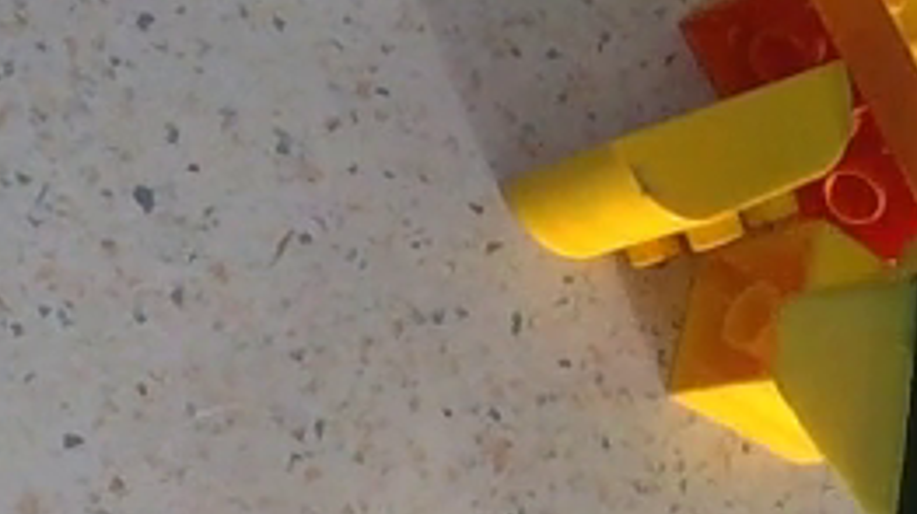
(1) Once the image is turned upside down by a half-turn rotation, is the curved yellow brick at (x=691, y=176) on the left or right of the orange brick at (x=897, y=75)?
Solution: right
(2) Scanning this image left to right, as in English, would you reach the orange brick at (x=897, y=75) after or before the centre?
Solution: after
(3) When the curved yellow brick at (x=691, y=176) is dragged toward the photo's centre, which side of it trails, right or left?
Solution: right
